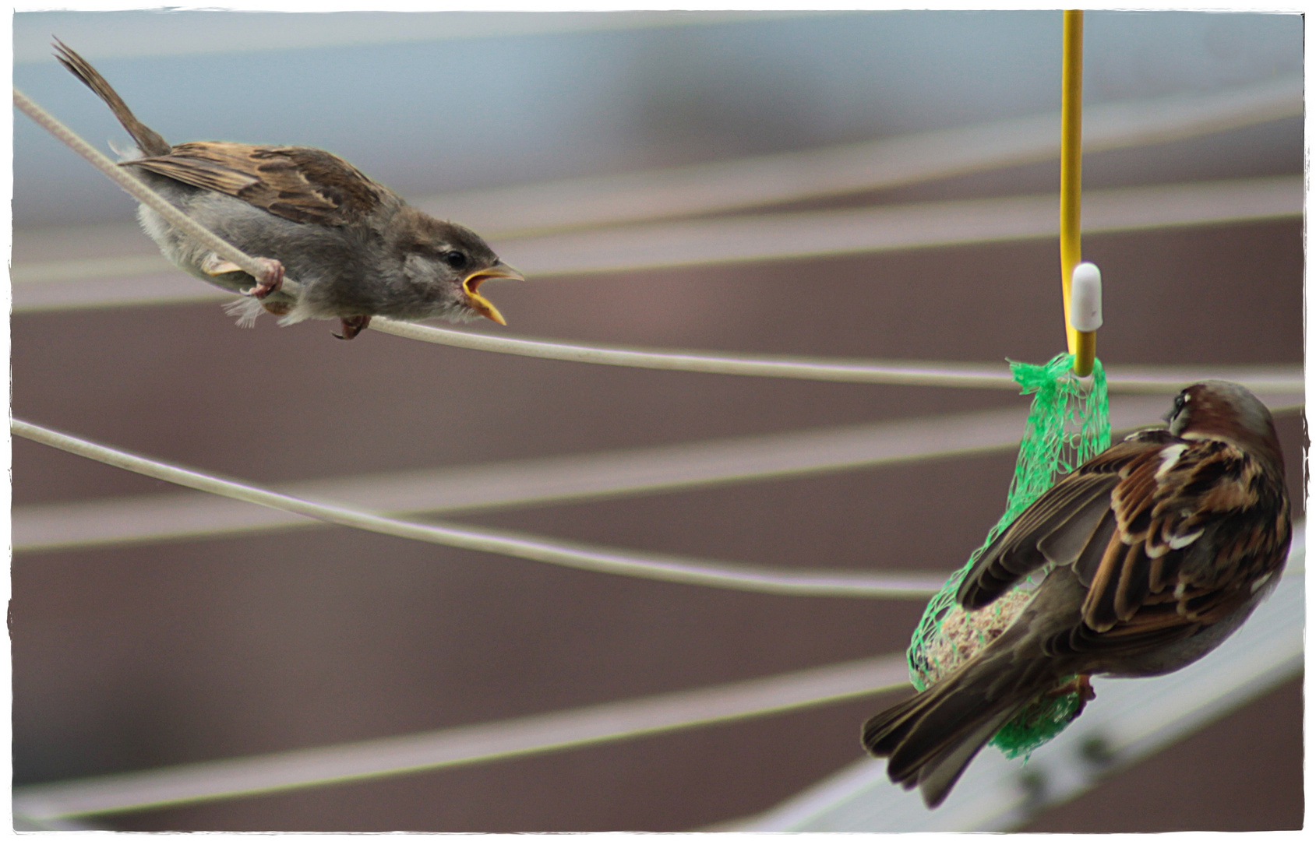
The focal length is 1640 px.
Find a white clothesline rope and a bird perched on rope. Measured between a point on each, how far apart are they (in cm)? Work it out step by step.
White clothesline rope: at (516, 543), depth ≈ 50.2 cm
Bird perched on rope: at (305, 229), depth ≈ 44.4 cm
Difference across the image ≈ 10.3 cm
Depth difference = 50.2 − 44.4 = 5.8 cm
Distance = √(difference across the image² + depth difference²) = √(10.3² + 5.8²) = 11.8 cm
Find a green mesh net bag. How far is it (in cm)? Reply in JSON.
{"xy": [1035, 471], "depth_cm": 47.7}
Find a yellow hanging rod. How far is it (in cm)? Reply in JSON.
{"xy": [1074, 183], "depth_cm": 44.0}
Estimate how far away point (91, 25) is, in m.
0.515
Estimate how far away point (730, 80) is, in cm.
72.2
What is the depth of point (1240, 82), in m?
0.552
